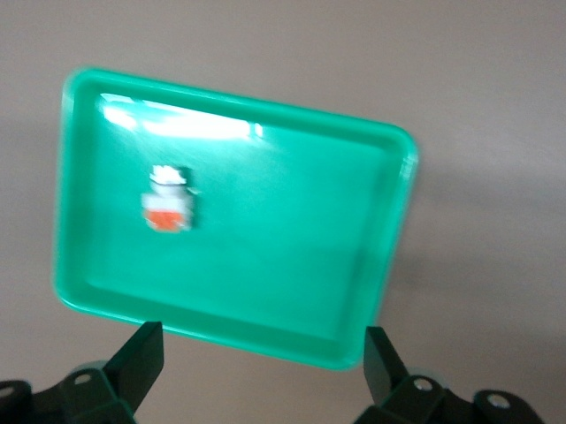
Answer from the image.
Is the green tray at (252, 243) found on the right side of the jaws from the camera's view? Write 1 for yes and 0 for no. 0
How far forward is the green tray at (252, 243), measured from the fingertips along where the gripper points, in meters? ~0.198 meters.
